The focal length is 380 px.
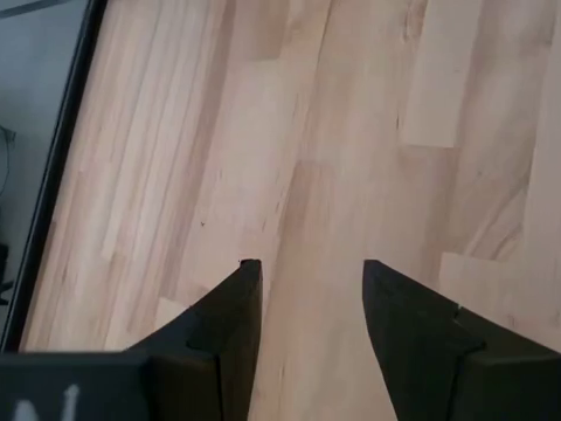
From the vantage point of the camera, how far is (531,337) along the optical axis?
24.3 cm

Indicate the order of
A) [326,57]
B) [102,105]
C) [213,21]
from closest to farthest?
[326,57] → [213,21] → [102,105]

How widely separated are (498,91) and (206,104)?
289mm

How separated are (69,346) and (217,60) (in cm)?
40.1

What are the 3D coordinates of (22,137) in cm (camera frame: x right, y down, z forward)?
(-166.2, -47.1, 241.9)

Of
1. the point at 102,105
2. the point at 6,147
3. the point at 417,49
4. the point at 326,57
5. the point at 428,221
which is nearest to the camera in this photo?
the point at 428,221

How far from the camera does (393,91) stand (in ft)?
1.049

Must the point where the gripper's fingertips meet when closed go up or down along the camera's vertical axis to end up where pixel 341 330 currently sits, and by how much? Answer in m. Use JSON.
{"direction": "down", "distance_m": 0.077}

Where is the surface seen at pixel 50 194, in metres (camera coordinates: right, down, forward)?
(-0.335, -0.023, 0.548)

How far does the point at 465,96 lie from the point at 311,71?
0.142m

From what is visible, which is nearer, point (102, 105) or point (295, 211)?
point (295, 211)

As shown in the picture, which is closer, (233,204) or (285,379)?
(285,379)

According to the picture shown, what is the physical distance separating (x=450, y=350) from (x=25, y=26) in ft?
11.342

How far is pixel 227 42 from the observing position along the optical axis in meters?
0.428

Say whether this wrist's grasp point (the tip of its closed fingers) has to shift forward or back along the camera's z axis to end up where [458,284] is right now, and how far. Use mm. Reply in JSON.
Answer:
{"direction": "forward", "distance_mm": 160}

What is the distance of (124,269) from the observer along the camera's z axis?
0.449m

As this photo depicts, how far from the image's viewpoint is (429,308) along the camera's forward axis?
0.244ft

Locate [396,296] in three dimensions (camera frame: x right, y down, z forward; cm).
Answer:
(2.5, 1.8, 8.1)

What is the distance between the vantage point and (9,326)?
52.8 cm

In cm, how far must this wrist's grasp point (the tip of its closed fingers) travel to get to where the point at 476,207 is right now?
21.1

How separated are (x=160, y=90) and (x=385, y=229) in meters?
0.333

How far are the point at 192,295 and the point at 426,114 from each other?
27.9 centimetres

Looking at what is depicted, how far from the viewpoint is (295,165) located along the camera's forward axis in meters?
0.355

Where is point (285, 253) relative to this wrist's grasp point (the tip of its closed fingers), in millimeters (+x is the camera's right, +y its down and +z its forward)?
(-5, 18, 234)

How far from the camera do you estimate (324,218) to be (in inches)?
13.03

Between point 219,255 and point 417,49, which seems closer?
point 417,49

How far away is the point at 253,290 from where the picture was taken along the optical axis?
86 millimetres
